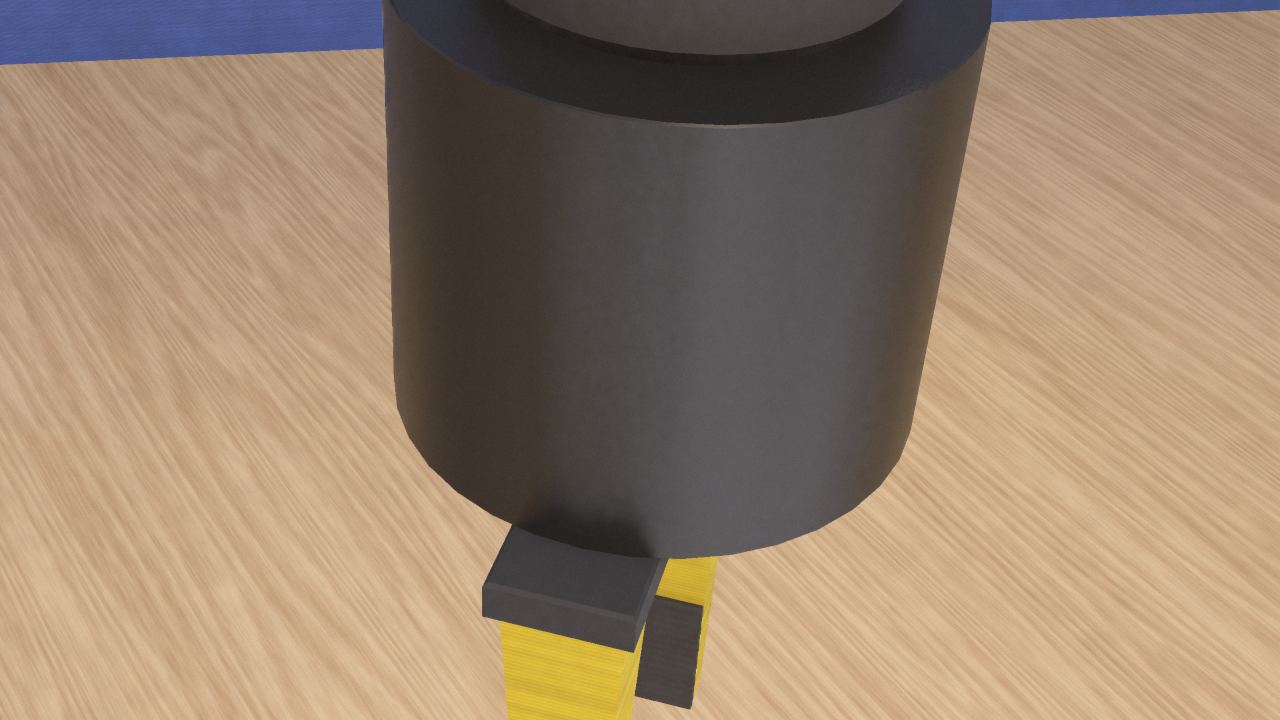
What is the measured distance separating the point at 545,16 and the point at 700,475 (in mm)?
56

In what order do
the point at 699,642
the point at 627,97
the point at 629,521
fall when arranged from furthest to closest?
1. the point at 699,642
2. the point at 629,521
3. the point at 627,97

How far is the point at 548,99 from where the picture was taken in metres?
0.184

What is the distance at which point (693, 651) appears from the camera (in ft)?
1.034

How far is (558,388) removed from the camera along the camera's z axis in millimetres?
205

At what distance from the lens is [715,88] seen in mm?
187

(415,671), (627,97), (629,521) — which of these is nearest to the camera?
(627,97)

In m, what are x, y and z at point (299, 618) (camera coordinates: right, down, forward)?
(-0.312, 0.237, 1.667)

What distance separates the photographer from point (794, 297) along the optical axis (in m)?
0.197

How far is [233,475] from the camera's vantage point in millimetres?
1818

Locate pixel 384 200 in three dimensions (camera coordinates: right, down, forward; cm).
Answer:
(-31.4, -19.6, 223.5)

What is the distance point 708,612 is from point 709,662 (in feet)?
4.433

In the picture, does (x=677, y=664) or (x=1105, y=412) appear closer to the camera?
(x=677, y=664)

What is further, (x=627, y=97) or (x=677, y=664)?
(x=677, y=664)

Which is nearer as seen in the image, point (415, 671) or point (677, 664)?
point (677, 664)

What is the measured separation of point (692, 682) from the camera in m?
0.320

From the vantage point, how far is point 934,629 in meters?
1.697

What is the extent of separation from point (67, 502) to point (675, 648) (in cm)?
156.6

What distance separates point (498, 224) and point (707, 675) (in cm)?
147.3

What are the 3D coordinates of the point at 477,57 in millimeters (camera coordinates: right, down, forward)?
(-17, -31, 189)

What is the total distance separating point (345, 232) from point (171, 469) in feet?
1.494

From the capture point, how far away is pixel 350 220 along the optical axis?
2196 millimetres

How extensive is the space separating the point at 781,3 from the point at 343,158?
217.0 cm
